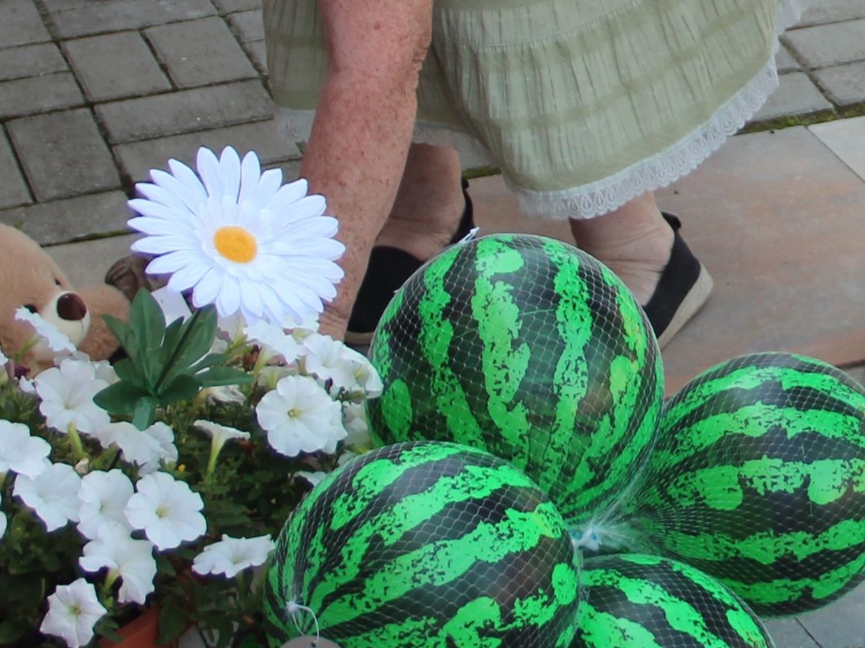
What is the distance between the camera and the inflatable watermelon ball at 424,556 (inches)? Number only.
66.6

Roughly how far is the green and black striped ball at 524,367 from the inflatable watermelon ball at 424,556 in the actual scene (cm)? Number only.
20.2

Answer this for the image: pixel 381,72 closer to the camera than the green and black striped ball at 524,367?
no

